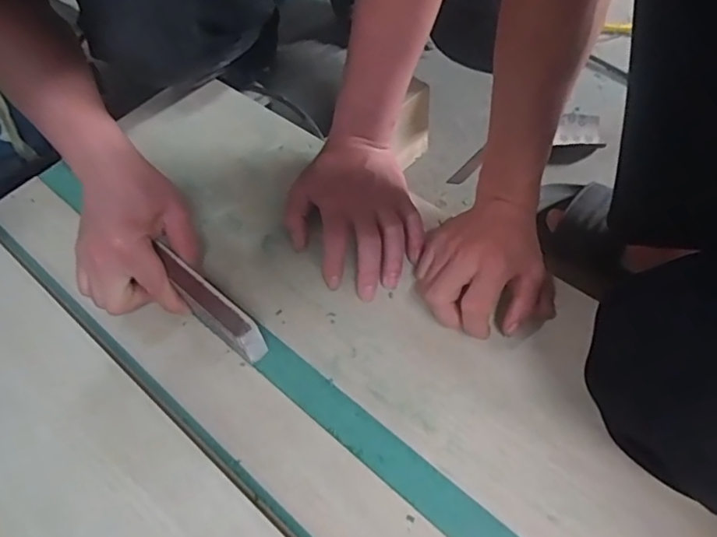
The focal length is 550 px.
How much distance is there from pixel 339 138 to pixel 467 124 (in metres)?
0.353

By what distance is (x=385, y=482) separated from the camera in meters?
0.391

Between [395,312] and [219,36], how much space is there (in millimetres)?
299

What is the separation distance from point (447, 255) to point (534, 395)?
126mm

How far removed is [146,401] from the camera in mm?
393

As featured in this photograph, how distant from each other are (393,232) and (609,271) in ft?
0.948

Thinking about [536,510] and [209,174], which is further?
[209,174]

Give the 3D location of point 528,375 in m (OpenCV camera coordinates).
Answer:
(0.132, 0.083, 0.423)

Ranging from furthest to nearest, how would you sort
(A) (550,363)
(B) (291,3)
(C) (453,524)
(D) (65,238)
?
(B) (291,3)
(D) (65,238)
(A) (550,363)
(C) (453,524)

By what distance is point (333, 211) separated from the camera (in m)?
0.474

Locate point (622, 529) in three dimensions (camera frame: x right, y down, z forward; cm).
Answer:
(17.5, 17.3, 36.3)

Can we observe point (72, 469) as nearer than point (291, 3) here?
Yes

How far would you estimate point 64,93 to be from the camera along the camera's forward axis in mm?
461

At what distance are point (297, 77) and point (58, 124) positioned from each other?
47.3 centimetres

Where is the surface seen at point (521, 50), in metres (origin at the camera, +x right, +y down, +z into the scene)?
(0.120, -0.160, 0.403)

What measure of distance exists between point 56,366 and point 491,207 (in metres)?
0.367

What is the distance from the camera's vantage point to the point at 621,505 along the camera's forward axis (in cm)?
37.0

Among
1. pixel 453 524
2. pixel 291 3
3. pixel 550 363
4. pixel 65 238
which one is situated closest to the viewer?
pixel 453 524

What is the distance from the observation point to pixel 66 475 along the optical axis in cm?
37.7

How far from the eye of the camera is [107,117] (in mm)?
469

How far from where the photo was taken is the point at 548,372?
0.424m

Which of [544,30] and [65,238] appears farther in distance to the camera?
[65,238]

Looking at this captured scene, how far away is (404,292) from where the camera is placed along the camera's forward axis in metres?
0.474
